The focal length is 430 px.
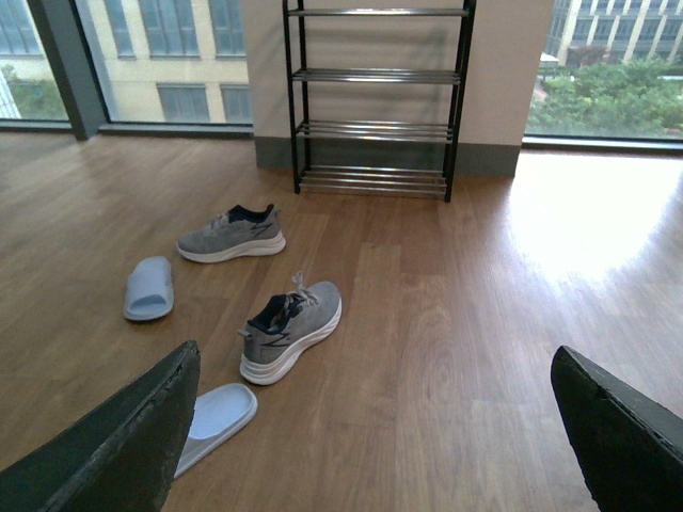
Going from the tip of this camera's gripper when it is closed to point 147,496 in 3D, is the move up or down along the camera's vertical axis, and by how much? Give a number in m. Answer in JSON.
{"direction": "down", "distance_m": 0.021}

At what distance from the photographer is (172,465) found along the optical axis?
0.09 metres

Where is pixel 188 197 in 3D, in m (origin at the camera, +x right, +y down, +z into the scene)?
(-0.500, -0.206, 1.381)

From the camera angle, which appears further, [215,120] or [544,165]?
[215,120]

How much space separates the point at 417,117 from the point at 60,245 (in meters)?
1.17

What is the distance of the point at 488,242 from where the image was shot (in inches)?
45.14

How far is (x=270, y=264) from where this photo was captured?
3.444ft

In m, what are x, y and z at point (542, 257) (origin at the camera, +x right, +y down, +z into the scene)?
(0.511, -0.009, 1.076)

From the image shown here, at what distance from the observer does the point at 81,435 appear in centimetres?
6.7

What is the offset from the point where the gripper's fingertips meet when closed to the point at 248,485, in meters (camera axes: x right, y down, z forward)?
(-0.138, 0.289, 0.484)

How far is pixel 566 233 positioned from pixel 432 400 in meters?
0.74

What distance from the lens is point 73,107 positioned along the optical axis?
74.94 inches

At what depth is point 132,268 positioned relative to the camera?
3.398ft

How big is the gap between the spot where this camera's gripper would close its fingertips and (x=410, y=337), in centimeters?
75.0

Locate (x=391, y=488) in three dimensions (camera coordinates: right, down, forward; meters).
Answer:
(0.068, 0.313, 0.583)

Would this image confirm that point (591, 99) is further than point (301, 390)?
Yes

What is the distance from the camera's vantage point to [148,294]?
892mm

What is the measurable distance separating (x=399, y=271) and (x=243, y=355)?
440mm

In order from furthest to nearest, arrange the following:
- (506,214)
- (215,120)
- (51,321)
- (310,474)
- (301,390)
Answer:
1. (215,120)
2. (506,214)
3. (51,321)
4. (301,390)
5. (310,474)

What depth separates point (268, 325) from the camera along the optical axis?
754mm

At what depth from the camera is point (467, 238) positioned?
1164 millimetres

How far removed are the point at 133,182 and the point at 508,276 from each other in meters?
1.26

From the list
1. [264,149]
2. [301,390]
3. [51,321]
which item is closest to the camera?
[301,390]

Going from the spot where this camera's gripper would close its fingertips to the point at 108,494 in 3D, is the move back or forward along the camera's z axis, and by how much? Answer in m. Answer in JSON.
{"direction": "back", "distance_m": 0.034}

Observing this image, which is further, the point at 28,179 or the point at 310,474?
the point at 28,179

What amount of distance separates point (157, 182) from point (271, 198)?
1.442 feet

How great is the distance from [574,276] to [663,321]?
0.647 ft
